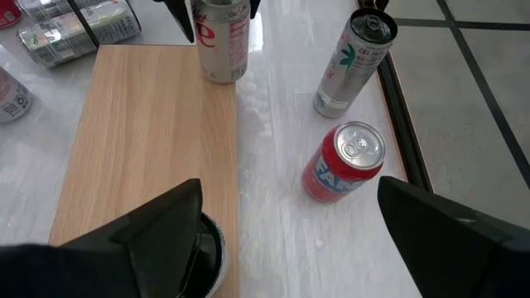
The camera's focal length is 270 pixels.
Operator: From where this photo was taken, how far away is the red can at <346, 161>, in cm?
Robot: 26.3 centimeters or so.
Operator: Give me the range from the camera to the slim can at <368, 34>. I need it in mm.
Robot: 292 millimeters, roughly.
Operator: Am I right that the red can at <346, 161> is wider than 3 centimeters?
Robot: yes
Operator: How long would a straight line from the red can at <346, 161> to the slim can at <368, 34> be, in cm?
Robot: Close to 14.4 centimeters.
